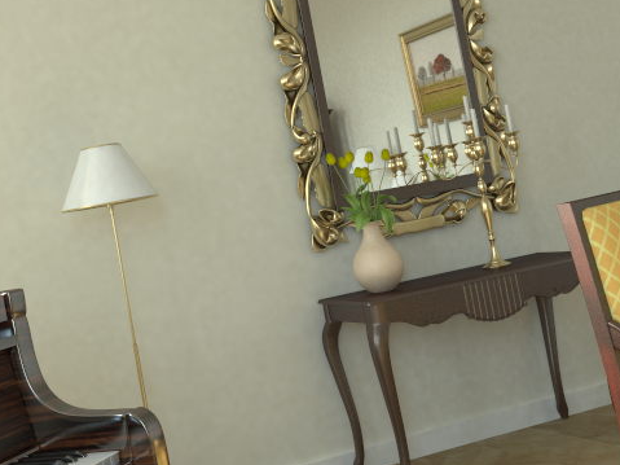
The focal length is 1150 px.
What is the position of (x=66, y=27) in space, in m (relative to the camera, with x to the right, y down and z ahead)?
(-1.01, -0.84, 4.65)

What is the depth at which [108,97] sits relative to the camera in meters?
4.71

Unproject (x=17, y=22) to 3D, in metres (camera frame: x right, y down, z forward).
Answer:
(-1.19, -0.85, 4.56)

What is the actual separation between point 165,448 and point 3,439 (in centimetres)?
29

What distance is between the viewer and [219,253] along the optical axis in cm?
488

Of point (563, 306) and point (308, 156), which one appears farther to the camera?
point (563, 306)

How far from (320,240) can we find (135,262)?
32.4 inches

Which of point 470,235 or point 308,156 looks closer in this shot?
point 308,156

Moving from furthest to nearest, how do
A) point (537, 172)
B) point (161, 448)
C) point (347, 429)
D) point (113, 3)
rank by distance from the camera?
point (537, 172) > point (347, 429) > point (113, 3) > point (161, 448)

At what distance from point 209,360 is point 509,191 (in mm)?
1659

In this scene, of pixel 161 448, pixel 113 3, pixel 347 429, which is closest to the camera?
pixel 161 448

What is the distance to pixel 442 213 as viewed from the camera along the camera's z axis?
5.32 m

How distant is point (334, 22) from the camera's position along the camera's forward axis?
510 centimetres

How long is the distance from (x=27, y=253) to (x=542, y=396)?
8.19ft

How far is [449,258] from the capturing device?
5340 mm

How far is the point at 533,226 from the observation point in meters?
5.53

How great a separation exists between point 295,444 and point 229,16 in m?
1.87

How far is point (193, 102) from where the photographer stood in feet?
15.9

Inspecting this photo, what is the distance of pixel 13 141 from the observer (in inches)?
179

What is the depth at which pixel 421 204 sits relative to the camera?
5.24m

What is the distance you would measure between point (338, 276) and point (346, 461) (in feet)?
2.60

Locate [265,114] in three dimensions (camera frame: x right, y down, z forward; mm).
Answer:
(-192, -515, 4997)

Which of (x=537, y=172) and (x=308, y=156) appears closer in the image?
(x=308, y=156)
